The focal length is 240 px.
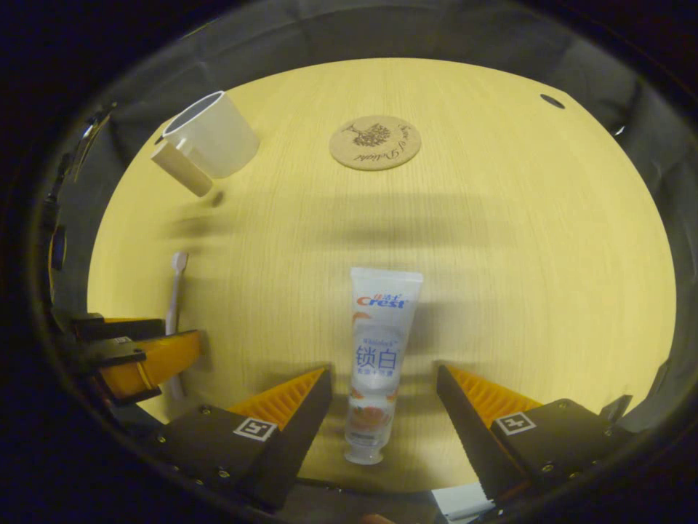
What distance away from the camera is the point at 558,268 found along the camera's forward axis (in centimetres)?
13.6

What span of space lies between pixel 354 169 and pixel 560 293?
21.6 cm

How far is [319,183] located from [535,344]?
0.769 feet

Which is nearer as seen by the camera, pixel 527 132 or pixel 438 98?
pixel 527 132

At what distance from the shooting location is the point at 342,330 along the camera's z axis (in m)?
0.156

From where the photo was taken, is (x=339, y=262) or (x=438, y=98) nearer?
(x=339, y=262)

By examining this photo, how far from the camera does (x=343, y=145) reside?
0.654 ft

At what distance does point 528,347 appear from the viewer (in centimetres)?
12.5

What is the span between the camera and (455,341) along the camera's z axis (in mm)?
139

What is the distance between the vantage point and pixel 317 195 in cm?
19.1

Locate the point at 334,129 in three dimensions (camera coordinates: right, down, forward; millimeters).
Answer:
(-21, -162, 216)

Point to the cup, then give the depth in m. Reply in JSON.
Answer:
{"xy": [214, 135], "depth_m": 0.158}

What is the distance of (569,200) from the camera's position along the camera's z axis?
14.8 centimetres

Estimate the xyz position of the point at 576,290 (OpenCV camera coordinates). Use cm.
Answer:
(19.1, 2.7, 12.6)

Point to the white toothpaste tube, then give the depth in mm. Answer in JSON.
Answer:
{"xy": [375, 356], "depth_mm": 122}

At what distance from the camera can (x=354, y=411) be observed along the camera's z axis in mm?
119

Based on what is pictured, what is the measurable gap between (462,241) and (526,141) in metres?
0.186

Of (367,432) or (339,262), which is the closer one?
(367,432)

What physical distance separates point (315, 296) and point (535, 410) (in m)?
0.156
